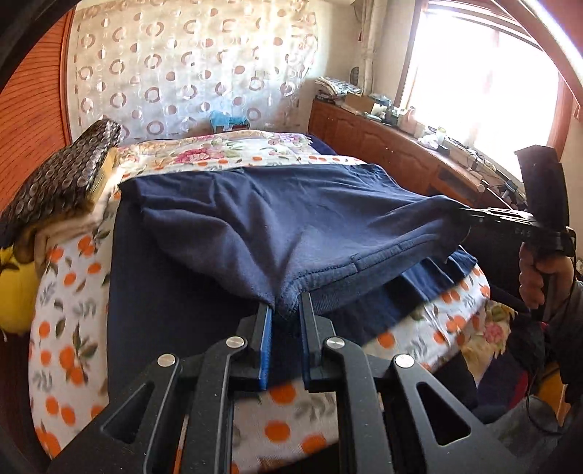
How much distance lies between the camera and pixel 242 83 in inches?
62.04

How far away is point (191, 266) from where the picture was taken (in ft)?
0.638

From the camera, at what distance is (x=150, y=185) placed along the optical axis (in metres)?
0.278

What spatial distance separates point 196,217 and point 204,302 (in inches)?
3.55

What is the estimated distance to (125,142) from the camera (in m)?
1.443

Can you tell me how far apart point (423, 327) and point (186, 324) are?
241 mm

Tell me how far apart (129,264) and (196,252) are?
8.5cm

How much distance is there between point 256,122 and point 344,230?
198.4 centimetres

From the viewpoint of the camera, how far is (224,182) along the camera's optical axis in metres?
0.298

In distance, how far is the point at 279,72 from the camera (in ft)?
5.224

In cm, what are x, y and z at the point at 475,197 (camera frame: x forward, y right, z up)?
(91.2, 107.8, 26.7)

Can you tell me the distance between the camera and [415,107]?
4.273 ft

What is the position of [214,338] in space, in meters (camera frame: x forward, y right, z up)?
(0.162, -0.056, -0.075)

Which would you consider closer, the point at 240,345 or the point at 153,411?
the point at 153,411

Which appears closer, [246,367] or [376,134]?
[246,367]

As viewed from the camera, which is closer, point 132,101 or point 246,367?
point 246,367

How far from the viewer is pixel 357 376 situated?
0.195 feet

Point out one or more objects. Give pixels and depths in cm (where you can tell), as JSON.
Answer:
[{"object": "circle-patterned curtain", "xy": [175, 65], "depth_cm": 120.6}, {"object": "cluttered wooden cabinet", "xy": [382, 142], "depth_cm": 141.0}, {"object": "bright window", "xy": [484, 80]}, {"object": "navy blue garment", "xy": [291, 218], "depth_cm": 27.0}]
